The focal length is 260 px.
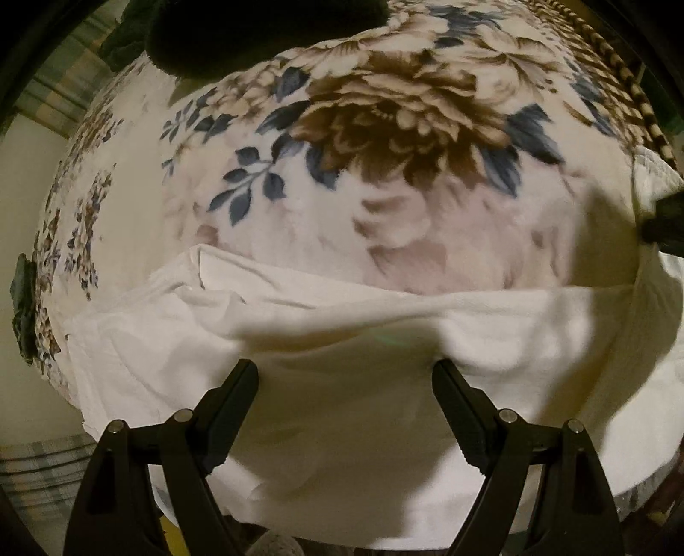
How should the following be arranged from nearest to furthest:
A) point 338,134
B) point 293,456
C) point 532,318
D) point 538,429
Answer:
point 538,429 → point 532,318 → point 293,456 → point 338,134

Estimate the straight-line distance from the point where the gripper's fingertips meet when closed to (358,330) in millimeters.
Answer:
16

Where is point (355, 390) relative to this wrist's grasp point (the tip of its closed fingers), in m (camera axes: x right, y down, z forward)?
(0.008, 0.026, 0.010)

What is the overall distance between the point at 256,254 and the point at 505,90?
269 millimetres

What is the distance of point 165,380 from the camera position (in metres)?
0.168

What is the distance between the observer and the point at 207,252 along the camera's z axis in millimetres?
192

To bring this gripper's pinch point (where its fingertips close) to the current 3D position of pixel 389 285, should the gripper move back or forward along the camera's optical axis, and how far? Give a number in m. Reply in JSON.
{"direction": "forward", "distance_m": 0.027}

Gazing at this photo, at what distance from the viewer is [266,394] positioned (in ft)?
0.486

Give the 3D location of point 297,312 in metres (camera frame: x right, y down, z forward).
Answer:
(-0.027, 0.016, 0.154)

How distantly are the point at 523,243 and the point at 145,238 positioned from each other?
0.334m

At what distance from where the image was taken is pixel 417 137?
0.539 ft

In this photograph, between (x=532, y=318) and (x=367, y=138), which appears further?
(x=367, y=138)

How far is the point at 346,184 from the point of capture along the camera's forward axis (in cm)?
17.2

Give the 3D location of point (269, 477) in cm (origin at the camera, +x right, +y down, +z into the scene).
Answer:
(-5.4, 14.1, 14.7)

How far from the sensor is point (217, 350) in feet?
0.538

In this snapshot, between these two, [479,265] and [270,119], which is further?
[270,119]

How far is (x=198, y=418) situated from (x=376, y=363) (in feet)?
0.305

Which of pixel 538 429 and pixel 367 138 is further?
pixel 367 138

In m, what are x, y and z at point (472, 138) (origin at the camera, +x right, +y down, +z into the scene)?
(0.099, -0.112, 0.156)

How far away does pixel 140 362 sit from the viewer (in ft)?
0.578

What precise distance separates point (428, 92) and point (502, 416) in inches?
9.16

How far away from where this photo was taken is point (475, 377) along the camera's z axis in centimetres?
12.6

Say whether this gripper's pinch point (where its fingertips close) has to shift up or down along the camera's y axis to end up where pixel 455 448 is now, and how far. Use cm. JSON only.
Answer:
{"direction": "down", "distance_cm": 6.6}

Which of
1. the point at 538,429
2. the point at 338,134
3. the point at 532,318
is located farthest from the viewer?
the point at 338,134

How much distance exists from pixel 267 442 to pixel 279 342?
74 millimetres

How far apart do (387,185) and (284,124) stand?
11.3 cm

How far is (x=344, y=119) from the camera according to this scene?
17.9 cm
